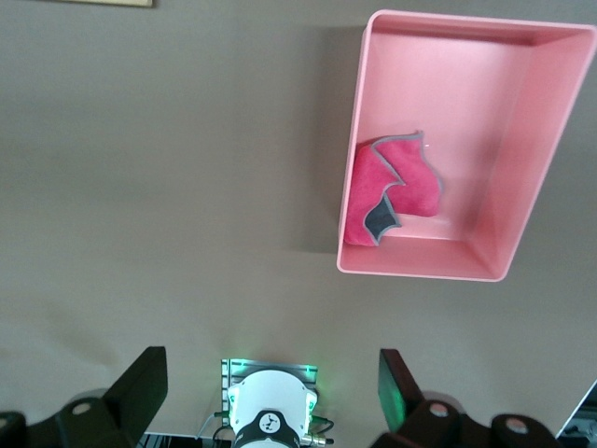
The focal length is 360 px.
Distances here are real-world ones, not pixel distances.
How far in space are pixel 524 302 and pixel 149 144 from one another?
692mm

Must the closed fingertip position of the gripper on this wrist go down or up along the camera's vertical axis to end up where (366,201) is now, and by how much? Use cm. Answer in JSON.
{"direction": "up", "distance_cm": 9.5}

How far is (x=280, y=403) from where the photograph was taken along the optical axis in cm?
68.3

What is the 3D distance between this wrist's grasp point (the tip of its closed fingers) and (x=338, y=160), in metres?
0.412

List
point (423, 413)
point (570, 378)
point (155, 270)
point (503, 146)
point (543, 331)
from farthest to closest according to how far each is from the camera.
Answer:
point (570, 378)
point (543, 331)
point (155, 270)
point (503, 146)
point (423, 413)

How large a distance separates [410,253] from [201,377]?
0.510 m

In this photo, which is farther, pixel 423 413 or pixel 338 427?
pixel 338 427

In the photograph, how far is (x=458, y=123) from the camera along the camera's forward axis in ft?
1.676

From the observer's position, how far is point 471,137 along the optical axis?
0.520 m

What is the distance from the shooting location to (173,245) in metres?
0.608

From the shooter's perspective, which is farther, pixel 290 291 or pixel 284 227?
pixel 290 291

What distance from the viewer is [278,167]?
54.4 centimetres

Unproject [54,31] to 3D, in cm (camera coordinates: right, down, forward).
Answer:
(-32.0, -25.2, 46.5)

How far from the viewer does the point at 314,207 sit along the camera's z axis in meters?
0.574

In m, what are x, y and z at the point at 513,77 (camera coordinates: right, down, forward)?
(0.286, -0.198, 0.480)

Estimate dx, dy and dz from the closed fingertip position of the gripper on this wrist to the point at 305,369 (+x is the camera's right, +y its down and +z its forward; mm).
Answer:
(20, 234, 572)

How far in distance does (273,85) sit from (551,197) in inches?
18.02

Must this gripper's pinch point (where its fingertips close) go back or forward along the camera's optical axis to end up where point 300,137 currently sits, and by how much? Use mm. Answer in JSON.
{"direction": "forward", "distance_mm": 360}

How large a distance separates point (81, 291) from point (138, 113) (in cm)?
36.0

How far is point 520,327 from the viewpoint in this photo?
676 millimetres

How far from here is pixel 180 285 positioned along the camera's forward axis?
0.645 m

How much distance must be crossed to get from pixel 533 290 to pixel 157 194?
664mm

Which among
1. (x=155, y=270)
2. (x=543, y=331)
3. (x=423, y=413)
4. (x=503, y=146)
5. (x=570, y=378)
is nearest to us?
(x=423, y=413)

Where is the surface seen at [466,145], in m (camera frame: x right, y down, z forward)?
(0.243, -0.117, 0.525)

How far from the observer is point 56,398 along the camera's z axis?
0.793 meters

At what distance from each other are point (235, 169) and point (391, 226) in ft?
0.845

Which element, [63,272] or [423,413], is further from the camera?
[63,272]
